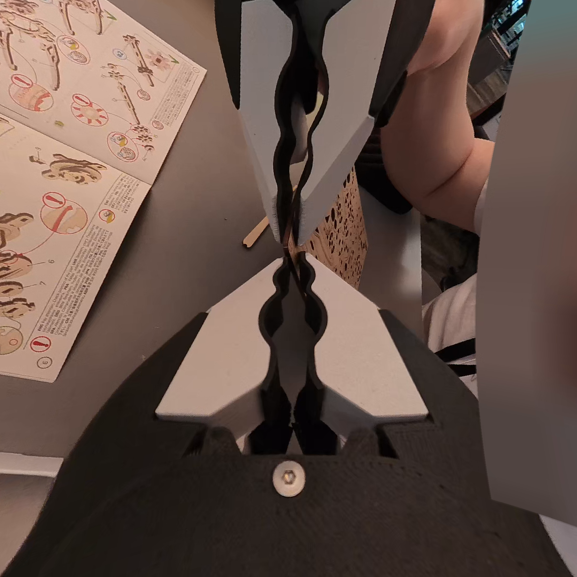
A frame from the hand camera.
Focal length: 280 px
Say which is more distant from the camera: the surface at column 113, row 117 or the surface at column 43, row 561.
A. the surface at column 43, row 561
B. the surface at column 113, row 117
B. the surface at column 113, row 117
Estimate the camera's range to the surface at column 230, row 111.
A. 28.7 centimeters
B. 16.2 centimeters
A. 28.7 centimeters
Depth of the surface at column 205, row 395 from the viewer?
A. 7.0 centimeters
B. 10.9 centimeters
A. 7.0 centimeters
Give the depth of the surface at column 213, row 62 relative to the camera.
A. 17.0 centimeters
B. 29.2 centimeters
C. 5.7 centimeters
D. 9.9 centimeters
B. 29.2 centimeters
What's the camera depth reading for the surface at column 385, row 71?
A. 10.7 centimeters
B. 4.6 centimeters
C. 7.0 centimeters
A. 10.7 centimeters
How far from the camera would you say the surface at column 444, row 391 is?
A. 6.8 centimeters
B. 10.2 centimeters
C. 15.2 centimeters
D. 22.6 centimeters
A. 6.8 centimeters
